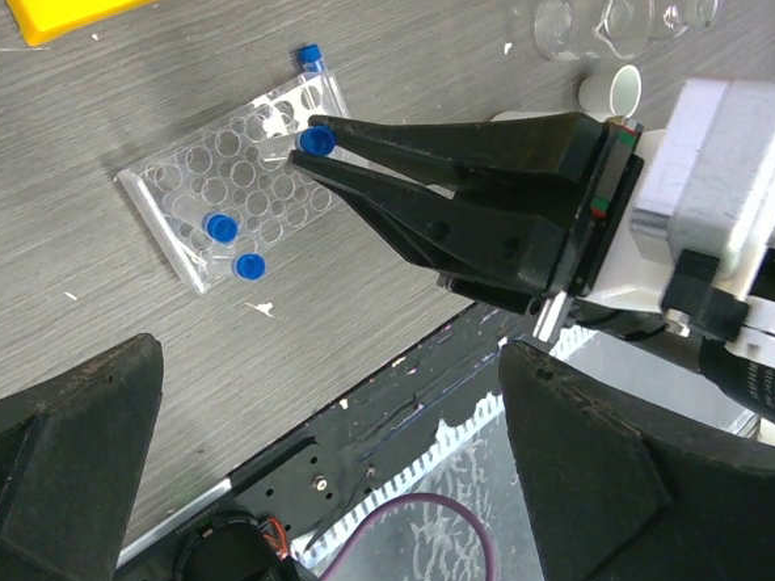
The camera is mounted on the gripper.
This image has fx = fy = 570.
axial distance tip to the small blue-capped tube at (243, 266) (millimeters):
99
